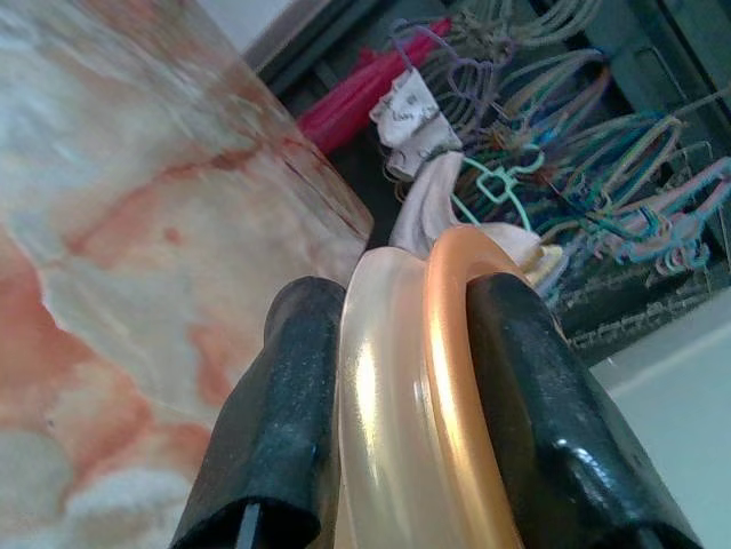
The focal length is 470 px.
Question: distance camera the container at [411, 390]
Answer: 7.1 cm

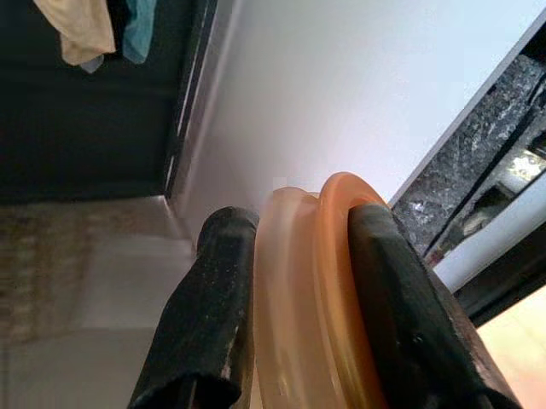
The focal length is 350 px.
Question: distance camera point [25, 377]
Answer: 75.9 cm

